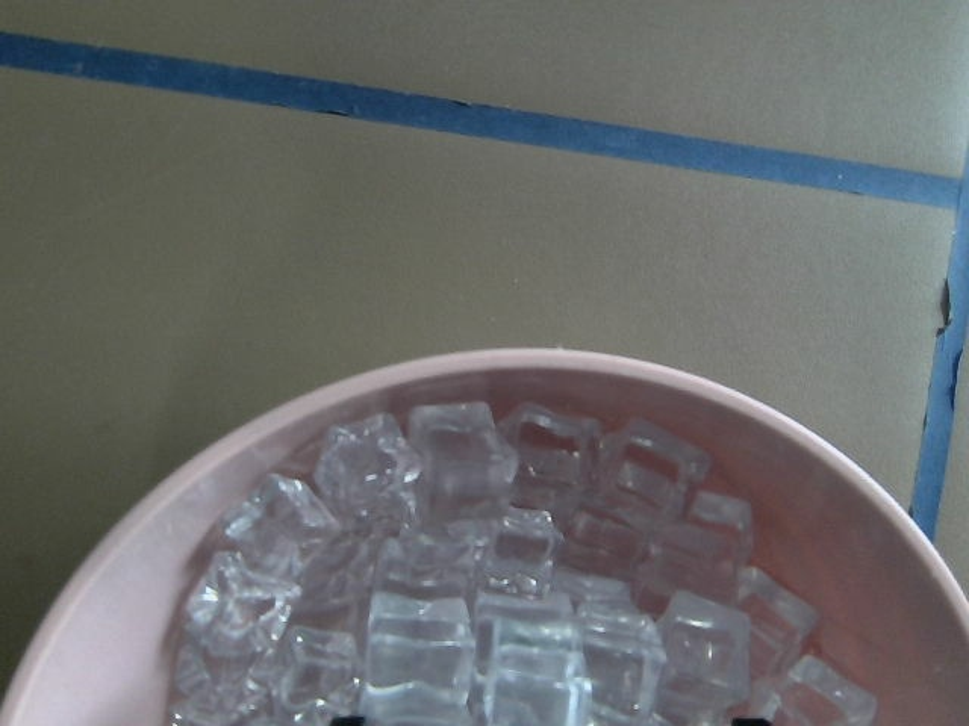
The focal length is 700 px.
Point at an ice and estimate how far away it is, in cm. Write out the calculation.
Location: (470, 462)
Opposite edges: (457, 405), (470, 517)
Size in the image = sqrt((470 - 457)^2 + (517 - 405)^2) = 113 px
Real size ≈ 2.9 cm
Depth = focal length * real size / size in the image = 700 * 2.9 / 113 = 18.0 cm
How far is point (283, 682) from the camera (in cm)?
17.7
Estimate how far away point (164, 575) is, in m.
0.16
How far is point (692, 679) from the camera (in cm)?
17.6
